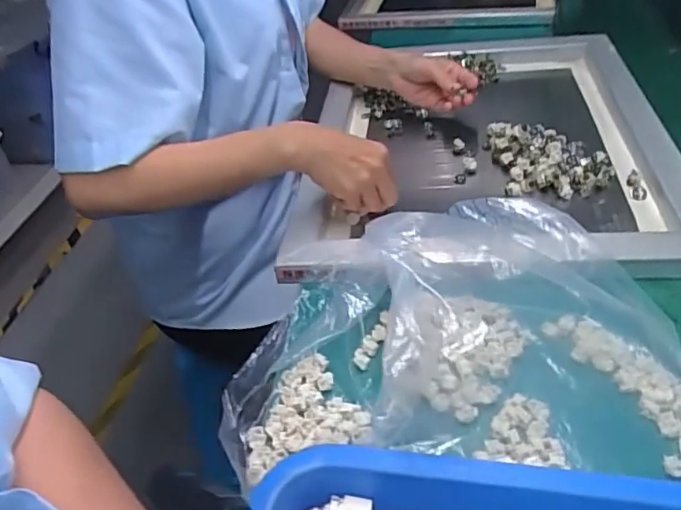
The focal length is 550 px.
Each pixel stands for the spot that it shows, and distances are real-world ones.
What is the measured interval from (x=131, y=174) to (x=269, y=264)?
25.0cm

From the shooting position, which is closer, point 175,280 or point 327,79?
point 175,280

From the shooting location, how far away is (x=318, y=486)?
0.36 metres

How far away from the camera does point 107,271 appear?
2091 millimetres

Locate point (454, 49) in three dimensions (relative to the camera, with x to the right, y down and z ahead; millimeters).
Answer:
(182, -325, 871)

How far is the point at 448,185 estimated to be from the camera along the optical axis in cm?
64.1

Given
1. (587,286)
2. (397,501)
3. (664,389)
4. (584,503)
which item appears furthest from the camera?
(587,286)

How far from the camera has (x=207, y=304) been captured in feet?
2.42

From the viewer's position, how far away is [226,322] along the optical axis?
722 mm

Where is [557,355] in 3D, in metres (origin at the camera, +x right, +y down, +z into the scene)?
(0.174, 0.080, 0.431)

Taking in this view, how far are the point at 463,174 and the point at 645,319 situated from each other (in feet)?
0.88

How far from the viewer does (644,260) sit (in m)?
0.48

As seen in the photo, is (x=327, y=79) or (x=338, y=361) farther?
(x=327, y=79)

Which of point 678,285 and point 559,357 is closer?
point 559,357

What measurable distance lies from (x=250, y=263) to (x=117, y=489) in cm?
40.5

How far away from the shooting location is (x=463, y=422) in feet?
1.32

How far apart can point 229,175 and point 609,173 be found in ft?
1.34

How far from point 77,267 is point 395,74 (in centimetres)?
174.9

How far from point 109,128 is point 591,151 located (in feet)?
1.71

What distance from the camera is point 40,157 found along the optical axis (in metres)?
2.02

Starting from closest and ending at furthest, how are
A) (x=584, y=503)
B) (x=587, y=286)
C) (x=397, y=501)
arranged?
(x=584, y=503)
(x=397, y=501)
(x=587, y=286)

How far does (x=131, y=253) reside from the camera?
0.73m

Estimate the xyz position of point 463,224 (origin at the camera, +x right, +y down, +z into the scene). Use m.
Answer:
(0.107, -0.026, 0.475)
